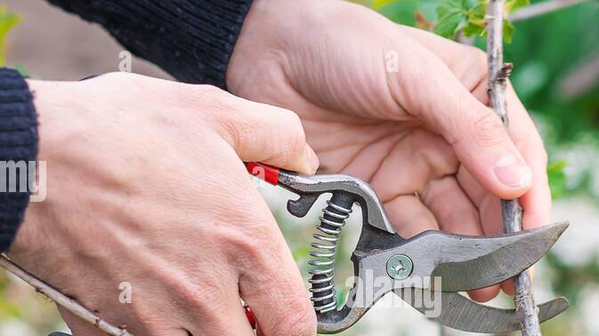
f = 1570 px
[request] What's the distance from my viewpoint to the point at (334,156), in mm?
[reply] 655
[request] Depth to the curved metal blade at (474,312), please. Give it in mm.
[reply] 581
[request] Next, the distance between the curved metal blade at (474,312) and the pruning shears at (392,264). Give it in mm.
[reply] 38
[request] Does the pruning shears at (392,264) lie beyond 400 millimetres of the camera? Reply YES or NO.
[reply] YES.
